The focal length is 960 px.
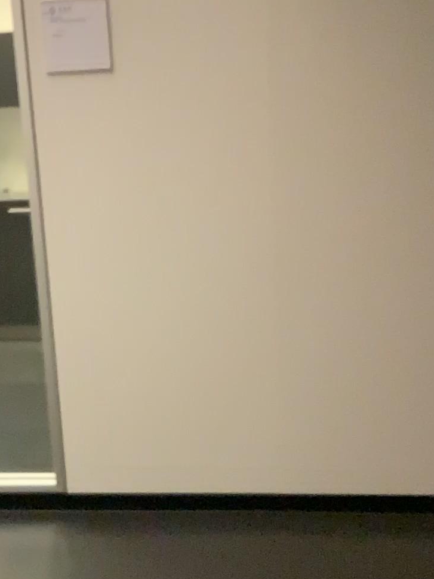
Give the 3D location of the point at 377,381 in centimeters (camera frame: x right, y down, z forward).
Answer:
(52, 30, 315)

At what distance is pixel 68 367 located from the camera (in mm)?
3233

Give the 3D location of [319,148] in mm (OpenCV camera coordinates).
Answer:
(316, -436, 3028)

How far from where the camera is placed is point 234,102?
119 inches

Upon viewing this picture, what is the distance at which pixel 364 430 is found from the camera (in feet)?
10.5

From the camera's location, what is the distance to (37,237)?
3.14 m

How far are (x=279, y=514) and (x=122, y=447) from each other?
0.59 metres

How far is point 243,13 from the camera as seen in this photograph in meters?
2.98

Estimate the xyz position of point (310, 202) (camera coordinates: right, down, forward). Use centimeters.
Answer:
(29, -27, 306)

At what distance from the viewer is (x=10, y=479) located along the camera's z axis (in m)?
3.39

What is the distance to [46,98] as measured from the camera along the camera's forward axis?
3.08m

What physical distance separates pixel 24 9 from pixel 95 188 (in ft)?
1.94

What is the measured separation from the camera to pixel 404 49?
2.95 m

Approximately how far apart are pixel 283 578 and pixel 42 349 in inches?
43.6

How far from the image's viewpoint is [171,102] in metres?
3.05
